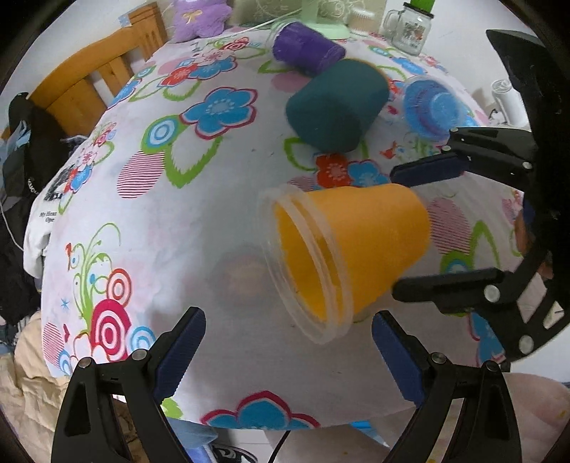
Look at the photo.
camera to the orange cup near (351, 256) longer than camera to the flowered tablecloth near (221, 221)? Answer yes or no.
no
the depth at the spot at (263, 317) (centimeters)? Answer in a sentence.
The depth of the spot at (263, 317) is 13.2 centimeters.
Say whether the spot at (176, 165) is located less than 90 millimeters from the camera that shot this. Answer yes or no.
no
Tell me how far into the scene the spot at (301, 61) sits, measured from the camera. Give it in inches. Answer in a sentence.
The distance from the camera to the spot at (301, 61) is 7.6 inches.
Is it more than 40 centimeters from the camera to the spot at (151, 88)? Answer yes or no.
no
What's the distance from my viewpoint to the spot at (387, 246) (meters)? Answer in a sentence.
The distance from the camera to the spot at (387, 246) is 0.092 meters.
